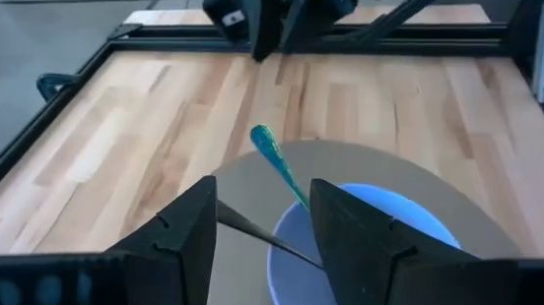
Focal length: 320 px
Query: Need to align with the bowl near (301, 291): what's my horizontal and vertical correction, in millimetres? Answer in a sentence.
Result: Slide 43 mm to the right and 160 mm down.
Query: How far should the end effector advance along its axis to be level with the bowl near (301, 291), in millimetres? Tell me briefly.
Result: Approx. 111 mm.
